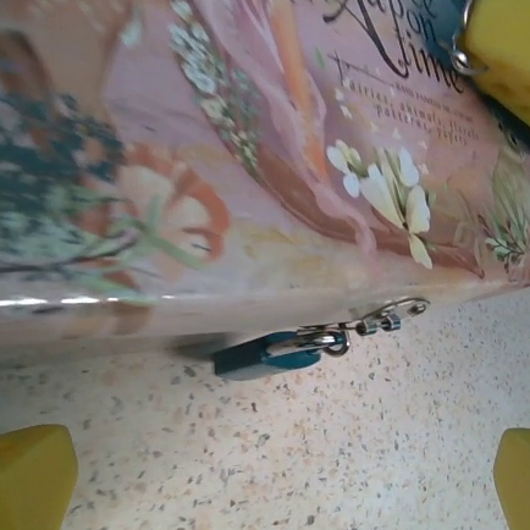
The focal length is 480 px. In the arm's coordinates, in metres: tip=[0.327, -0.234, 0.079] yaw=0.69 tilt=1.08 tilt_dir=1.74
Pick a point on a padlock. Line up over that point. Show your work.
Padlock: at (259, 352)
Spot straight below the gripper: (131, 459)
Error right in the picture ≈ 0.021 m
Error up in the picture ≈ 0.030 m
Picture right, in the arm's axes = (cos(yaw), sin(yaw)) = (cos(0.69), sin(0.69)) = (0.771, 0.637)
Picture up, in the arm's axes = (-sin(yaw), cos(yaw)) = (-0.637, 0.771)
Move = error right * picture right + error up * picture up = 0.021 * (0.771, 0.637) + 0.030 * (-0.637, 0.771) = (-0.003, 0.037) m
New position = tip + move = (0.327, -0.234) + (-0.003, 0.037) = (0.324, -0.197) m
Length of the move = sqrt((-0.003)^2 + 0.037^2) = 0.037 m
Lined up to begin with (within 0.02 m)? 0.037 >= 0.02, so no
